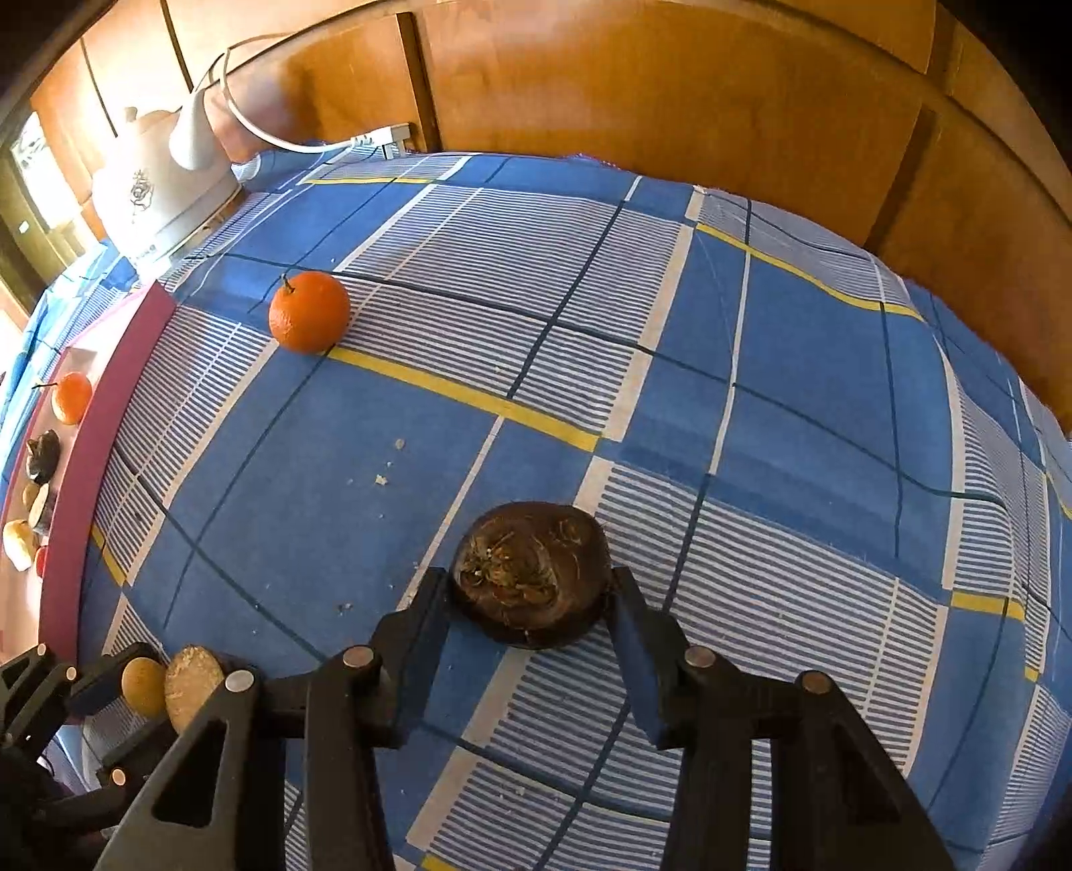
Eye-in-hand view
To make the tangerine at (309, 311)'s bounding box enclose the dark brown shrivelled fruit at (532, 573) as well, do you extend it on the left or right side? right
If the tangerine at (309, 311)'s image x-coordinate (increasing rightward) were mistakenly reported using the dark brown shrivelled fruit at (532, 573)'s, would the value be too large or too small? too large
